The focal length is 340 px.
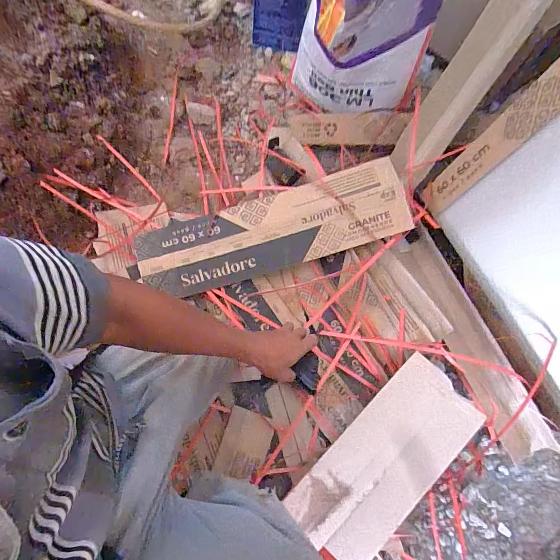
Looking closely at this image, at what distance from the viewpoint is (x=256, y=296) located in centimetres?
75.5

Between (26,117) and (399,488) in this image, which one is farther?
(26,117)

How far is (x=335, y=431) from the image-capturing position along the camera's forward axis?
2.266 feet

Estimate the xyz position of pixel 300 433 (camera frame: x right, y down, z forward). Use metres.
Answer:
(0.040, 0.326, 0.682)

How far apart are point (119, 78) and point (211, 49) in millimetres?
311

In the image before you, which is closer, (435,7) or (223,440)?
(223,440)

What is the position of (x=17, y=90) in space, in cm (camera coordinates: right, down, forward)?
(-61.9, -43.8, 78.0)

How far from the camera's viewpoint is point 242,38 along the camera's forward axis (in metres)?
1.092

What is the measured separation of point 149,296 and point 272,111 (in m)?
0.810

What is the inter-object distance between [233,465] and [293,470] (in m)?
0.123

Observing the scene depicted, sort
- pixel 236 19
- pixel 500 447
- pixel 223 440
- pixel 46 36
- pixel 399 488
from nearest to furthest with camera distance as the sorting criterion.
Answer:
pixel 399 488, pixel 223 440, pixel 500 447, pixel 46 36, pixel 236 19

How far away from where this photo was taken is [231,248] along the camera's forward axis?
75.2cm

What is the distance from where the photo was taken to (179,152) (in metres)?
0.919

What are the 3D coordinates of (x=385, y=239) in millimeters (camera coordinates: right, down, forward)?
(226, -81, 783)

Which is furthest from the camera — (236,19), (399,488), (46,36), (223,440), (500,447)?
(236,19)

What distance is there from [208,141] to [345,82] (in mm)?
368

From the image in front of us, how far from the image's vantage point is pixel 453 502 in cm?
67.8

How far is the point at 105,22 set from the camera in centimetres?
96.2

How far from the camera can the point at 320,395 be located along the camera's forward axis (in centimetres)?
71.7

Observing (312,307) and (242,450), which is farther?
(312,307)

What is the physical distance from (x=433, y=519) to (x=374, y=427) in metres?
0.225

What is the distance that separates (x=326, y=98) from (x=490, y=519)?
1.018 meters

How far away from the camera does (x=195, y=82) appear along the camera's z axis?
40.25 inches
